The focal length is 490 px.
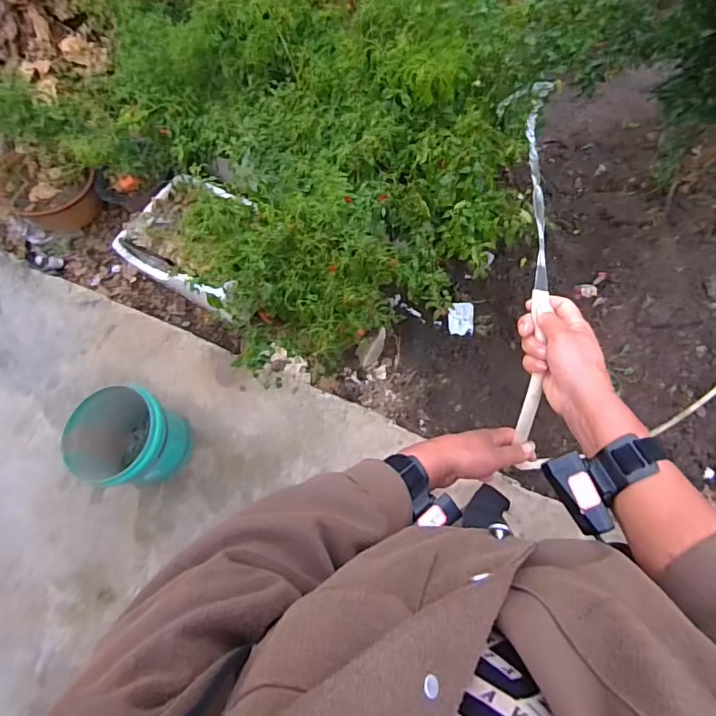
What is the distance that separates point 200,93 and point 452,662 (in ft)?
6.49

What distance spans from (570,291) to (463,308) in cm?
39.0

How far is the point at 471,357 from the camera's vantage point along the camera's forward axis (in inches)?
69.71

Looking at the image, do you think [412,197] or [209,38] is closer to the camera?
[412,197]

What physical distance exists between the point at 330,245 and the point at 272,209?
0.22 meters

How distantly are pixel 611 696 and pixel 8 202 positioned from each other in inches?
97.90

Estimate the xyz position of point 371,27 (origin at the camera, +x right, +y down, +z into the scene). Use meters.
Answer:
(0.041, -0.992, 1.320)

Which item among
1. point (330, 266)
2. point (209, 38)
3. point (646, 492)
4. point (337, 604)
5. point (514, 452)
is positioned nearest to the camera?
point (337, 604)

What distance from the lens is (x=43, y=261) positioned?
202.7 centimetres

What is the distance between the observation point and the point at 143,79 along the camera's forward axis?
1.69 metres

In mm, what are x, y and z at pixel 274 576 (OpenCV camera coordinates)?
(-56, 148, 372)

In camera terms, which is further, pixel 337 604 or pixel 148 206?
pixel 148 206

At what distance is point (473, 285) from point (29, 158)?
1888mm

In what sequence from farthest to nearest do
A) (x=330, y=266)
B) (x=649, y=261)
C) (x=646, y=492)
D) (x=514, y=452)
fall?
(x=649, y=261) → (x=330, y=266) → (x=514, y=452) → (x=646, y=492)

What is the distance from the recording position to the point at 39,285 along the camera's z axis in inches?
74.11

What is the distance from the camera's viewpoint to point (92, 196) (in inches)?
82.35

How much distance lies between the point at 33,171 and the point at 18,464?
3.912ft

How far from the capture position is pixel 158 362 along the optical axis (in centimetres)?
171.6

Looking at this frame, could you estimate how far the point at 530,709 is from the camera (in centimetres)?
24.0

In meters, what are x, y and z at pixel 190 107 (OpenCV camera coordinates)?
(-0.612, -0.935, 1.724)

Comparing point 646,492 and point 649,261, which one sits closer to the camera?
point 646,492

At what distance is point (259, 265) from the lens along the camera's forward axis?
1.30m

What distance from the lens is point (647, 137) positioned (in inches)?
79.67
